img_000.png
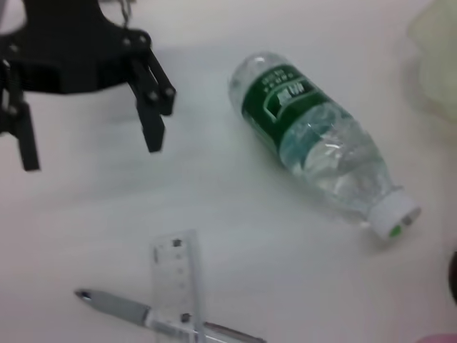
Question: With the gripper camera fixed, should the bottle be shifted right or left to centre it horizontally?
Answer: Left

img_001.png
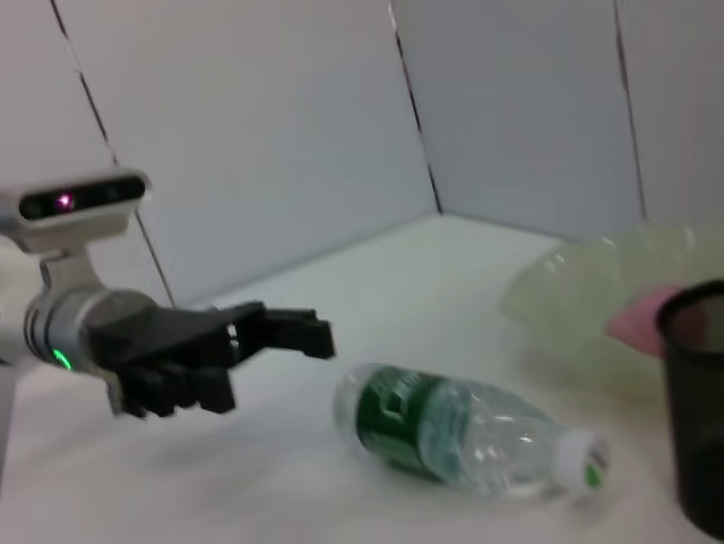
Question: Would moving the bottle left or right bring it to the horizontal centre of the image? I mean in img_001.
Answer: Left

